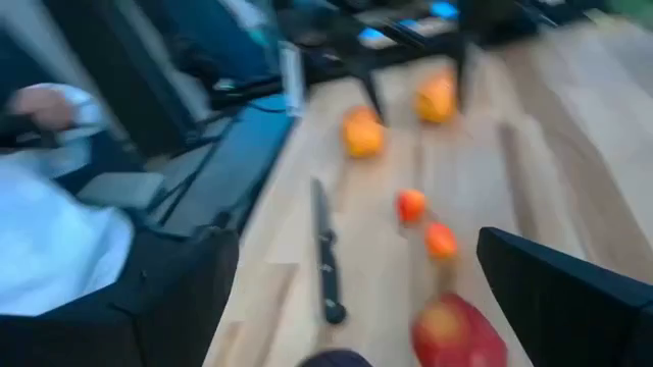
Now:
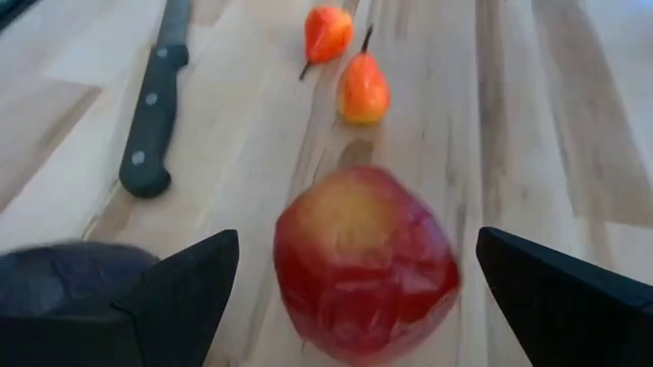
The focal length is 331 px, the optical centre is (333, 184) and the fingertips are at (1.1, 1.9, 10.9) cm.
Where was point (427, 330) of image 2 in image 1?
out of view
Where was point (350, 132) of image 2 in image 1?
[437, 266]
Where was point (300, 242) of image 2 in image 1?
[424, 337]
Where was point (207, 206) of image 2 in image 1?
[369, 326]
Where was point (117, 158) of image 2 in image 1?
[316, 303]
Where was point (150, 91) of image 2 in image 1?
[324, 263]
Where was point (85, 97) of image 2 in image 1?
[290, 271]
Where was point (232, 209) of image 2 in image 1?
[382, 325]
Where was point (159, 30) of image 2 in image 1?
[316, 222]
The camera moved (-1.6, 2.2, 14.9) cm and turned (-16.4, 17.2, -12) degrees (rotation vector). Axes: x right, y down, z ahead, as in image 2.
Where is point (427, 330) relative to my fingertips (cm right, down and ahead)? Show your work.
Same point in image 1: out of view, so can't triangulate
Depth by eye ≈ 9.3 cm
Right of the camera = (x - centre x) × depth / focal length = (427 - 333) × 9.3 / 331 = 2.6 cm
Down from the camera = (y - centre y) × depth / focal length = (330 - 184) × 9.3 / 331 = 4.1 cm
Offset = (right, down, depth) - fingertips = (2.6, 4.1, 9.3) - (1.1, 1.9, 10.9) = (1.5, 2.2, -1.6) cm
Would closing now pinch that exact spot? maybe
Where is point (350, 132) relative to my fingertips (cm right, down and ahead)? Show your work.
Same point in image 1: (437, 266)
Lens distortion: small
Corrected for the turn = (437, 266) rotated by (16.4, -17.2, 12) degrees = (325, 177)
Shift in y = 177 - 132 = 45 px
Pixels from centre = 177 - 184 = -7 px
Depth = (focal length × move down - pixels from centre × move ahead) / shift = (331 × 2.2 - (-7) × 14.9) / 45 = (728.2 - (-104.3)) / 45 = 832.5 / 45 = 18.5 cm
Right of the camera = (x - centre x) × depth / focal length = (350 - 333) × 18.5 / 331 = 1.0 cm
Down from the camera = (y - centre y) × depth / focal length = (132 - 184) × 18.5 / 331 = -2.9 cm
Offset = (right, down, depth) - fingertips = (1.0, -2.9, 18.5) - (1.1, 1.9, 10.9) = (-0.1, -4.8, 7.6) cm
Would closing now pinch that exact spot? no
